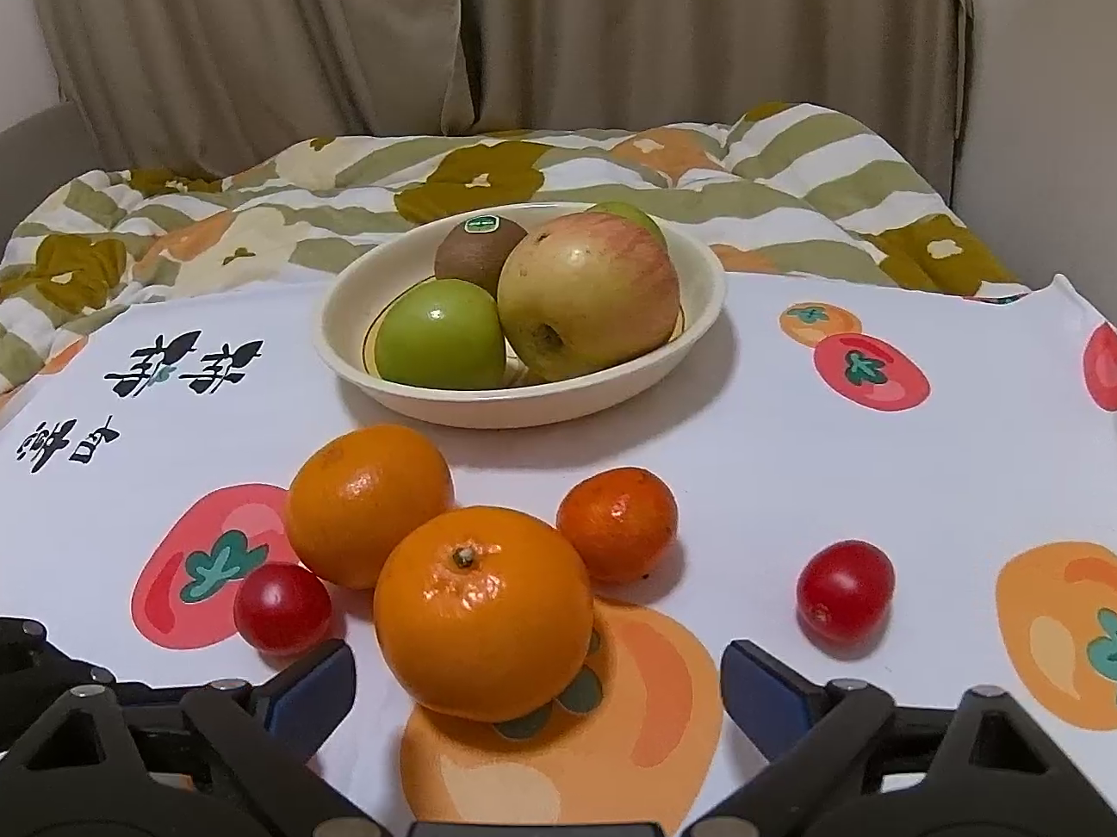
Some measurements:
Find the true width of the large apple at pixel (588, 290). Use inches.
2.7in

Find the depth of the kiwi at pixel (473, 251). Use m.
0.313m

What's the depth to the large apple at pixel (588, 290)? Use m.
0.219m

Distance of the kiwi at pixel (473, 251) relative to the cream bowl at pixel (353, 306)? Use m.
0.069m

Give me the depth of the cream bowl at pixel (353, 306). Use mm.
320mm

